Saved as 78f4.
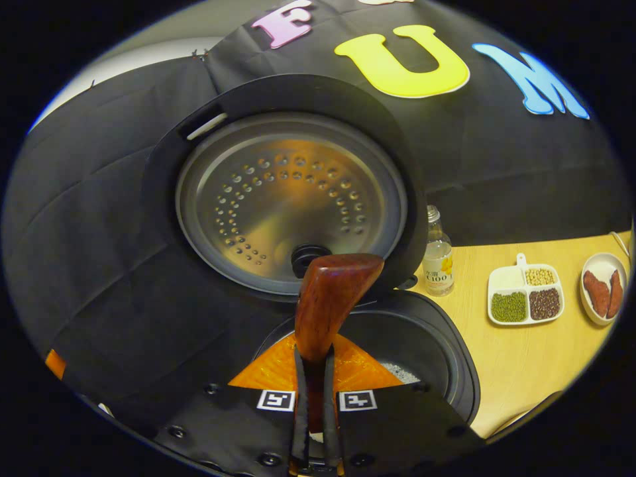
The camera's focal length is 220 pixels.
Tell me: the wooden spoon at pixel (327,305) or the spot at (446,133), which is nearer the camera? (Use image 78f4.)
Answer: wooden spoon at pixel (327,305)
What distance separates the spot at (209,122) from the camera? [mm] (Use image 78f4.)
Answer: 104
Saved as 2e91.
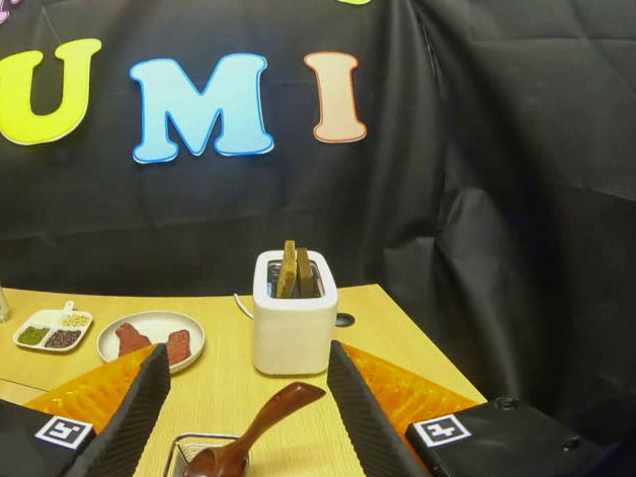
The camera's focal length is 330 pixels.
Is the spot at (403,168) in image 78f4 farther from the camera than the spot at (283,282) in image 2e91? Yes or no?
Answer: no
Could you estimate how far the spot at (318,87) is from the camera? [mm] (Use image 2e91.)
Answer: 805
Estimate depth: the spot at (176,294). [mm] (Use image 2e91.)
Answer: 865
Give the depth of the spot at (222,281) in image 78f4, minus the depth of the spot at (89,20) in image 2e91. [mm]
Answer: -311
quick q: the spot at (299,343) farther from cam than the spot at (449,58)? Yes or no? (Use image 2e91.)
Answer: no
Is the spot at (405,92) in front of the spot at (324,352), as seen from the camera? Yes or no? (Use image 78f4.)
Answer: no
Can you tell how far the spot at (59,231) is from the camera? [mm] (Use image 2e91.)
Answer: 688
